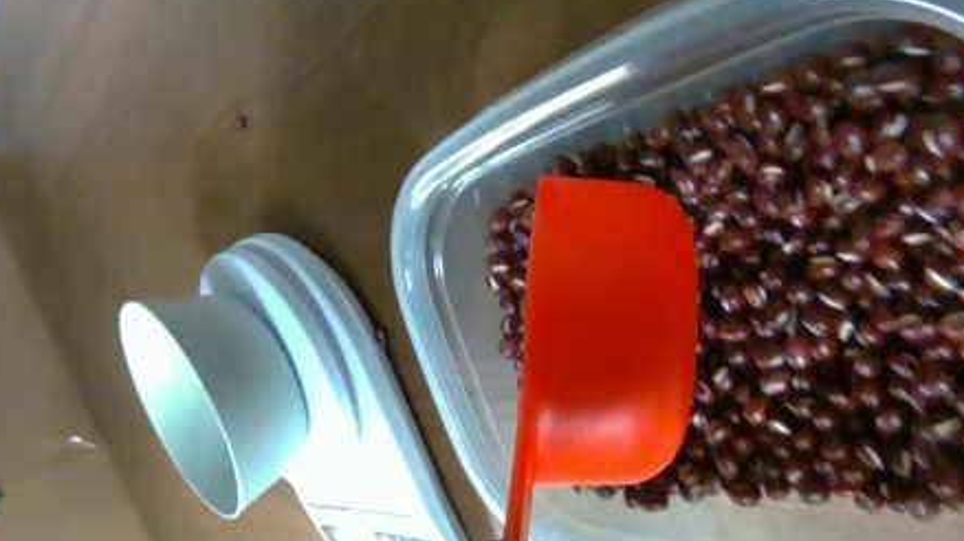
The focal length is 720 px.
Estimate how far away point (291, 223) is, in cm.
38.3
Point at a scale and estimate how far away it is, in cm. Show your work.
Location: (362, 476)
Edges: (278, 448), (399, 394)
Size in pixels = sqrt((399 - 278)^2 + (448 - 394)^2) = 133 px
Actual size ≈ 6.6 cm
Depth = focal length * actual size / size in pixels = 720 * 6.6 / 133 = 35.7 cm
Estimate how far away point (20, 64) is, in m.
0.629
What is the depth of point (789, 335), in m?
0.149
